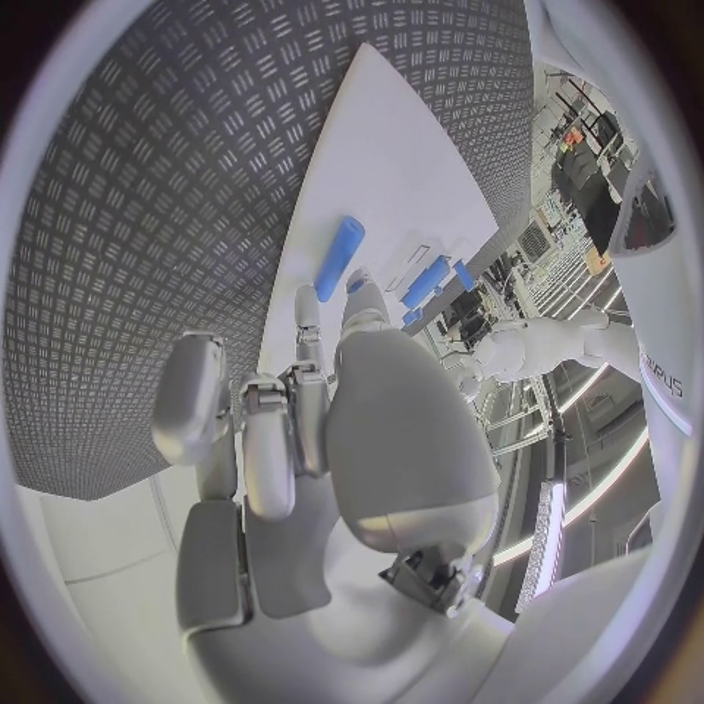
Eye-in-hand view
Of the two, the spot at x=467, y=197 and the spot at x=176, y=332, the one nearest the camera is the spot at x=176, y=332.
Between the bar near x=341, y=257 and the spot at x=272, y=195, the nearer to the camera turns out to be the spot at x=272, y=195.
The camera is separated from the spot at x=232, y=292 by 10.8 cm.
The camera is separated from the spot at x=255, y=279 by 11.3 cm.
